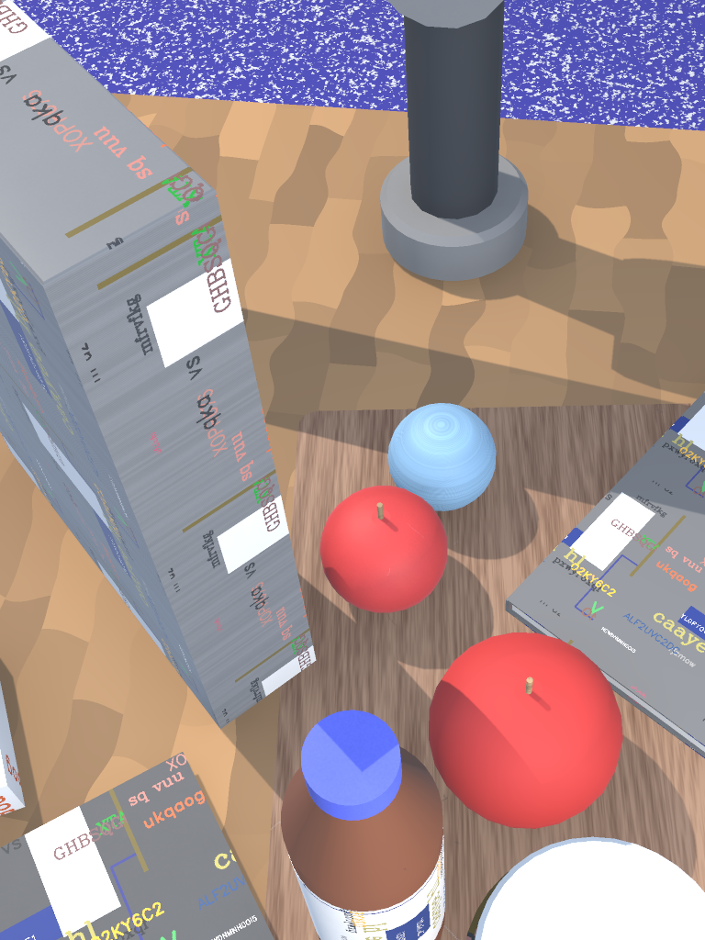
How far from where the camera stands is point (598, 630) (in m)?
0.553

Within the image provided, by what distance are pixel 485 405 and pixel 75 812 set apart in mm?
292

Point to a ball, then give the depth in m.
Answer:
(442, 455), 0.569 m

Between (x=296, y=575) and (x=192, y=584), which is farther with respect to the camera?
(x=296, y=575)

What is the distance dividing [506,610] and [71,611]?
21.2cm

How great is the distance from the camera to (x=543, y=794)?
467mm

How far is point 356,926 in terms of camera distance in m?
0.419

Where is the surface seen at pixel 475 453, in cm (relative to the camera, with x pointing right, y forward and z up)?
(5.8, 57.3, 0.8)

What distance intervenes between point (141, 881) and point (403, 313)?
34.1 centimetres

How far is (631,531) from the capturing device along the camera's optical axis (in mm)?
582

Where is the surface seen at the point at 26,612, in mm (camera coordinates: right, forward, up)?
(-160, 593, -70)

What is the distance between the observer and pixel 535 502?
609 millimetres

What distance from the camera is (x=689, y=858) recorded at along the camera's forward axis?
0.503 m

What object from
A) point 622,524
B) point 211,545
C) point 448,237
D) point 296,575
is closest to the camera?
point 211,545

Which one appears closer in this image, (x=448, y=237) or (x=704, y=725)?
(x=704, y=725)

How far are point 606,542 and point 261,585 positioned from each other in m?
0.184

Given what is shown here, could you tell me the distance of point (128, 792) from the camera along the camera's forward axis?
1.721ft

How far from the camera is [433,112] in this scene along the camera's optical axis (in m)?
0.623
